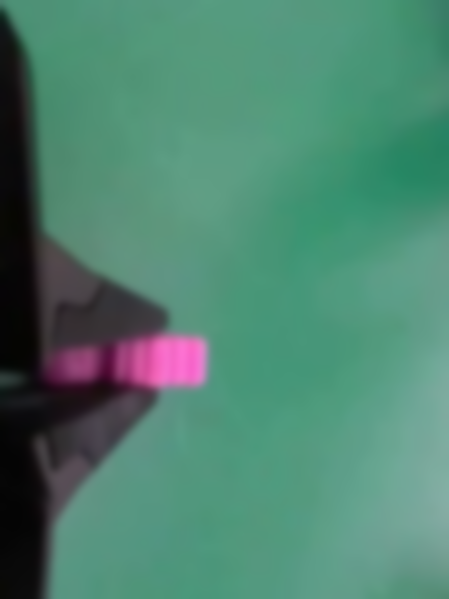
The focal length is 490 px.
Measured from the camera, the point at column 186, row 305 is 5 inches away.
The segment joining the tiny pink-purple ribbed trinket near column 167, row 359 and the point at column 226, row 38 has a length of 4 inches.
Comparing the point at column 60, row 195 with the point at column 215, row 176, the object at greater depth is the point at column 215, row 176.
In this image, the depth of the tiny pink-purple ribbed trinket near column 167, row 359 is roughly 4 inches.
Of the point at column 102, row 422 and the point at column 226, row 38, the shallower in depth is the point at column 102, row 422.
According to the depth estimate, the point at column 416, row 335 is 7 inches from the camera.
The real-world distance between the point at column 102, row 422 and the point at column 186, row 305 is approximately 2 inches.
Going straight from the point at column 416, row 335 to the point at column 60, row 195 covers 5 inches.
